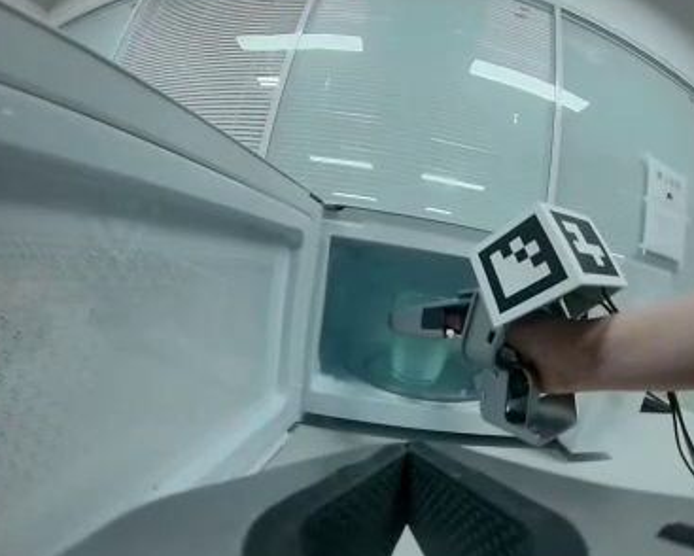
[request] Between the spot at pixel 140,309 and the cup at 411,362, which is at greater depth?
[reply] cup at 411,362
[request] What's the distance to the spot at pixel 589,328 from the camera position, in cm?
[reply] 14.3
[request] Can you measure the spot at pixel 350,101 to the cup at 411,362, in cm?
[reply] 102.3
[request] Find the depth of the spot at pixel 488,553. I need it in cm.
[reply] 5.0
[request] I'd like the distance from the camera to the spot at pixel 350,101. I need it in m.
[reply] 1.002
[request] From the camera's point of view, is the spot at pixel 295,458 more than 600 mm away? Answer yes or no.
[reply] No.
